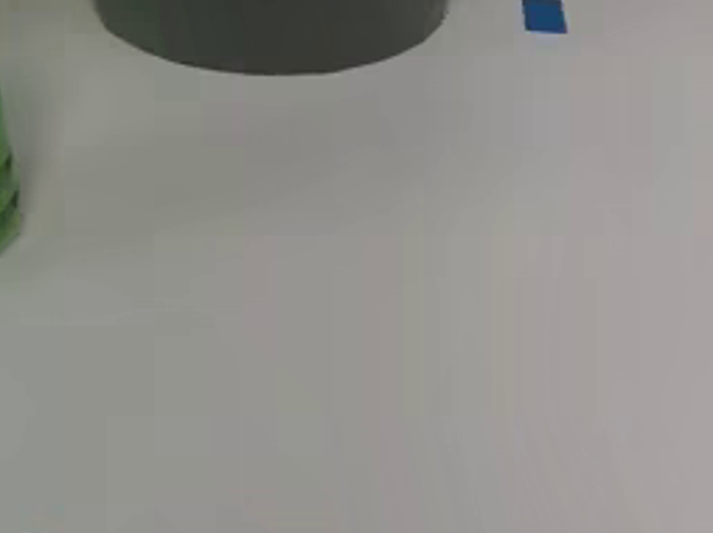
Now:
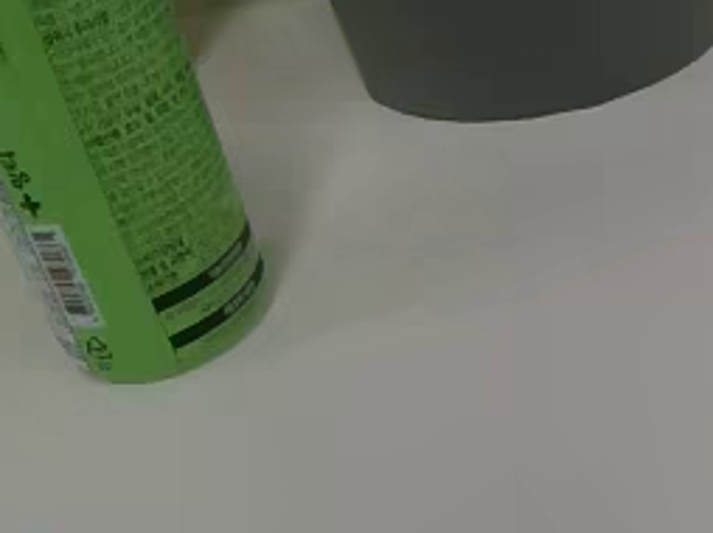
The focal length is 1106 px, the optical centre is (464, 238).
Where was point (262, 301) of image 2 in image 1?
[16, 223]
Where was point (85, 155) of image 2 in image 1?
out of view
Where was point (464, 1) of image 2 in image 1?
out of view
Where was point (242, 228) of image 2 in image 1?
[8, 152]
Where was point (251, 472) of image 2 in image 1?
[21, 388]
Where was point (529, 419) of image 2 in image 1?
[285, 356]
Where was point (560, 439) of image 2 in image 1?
[313, 375]
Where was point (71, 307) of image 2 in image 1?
out of view
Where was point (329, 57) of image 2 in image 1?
out of view
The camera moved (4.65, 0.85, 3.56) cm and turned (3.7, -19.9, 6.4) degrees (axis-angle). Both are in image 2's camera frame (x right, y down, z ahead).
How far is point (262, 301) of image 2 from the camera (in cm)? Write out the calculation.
Same point in image 1: (16, 223)
Lens distortion: small
Corrected for the turn = (16, 223) rotated by (-3.7, 19.9, -6.4) degrees = (426, 319)
Shift in x = 426 - 262 = 164 px
Pixels from centre = 426 - 464 = -38 px
Depth = (focal length × move right - pixels from centre × move ahead) / shift = (1106 × 4.65 - (-38) × 3.56) / 164 = (5142.9 - (-135.28)) / 164 = 5278.18 / 164 = 32.2 cm
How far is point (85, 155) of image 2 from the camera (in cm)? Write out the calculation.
Same point in image 1: out of view, so can't triangulate
Estimated depth ≈ 27.3 cm
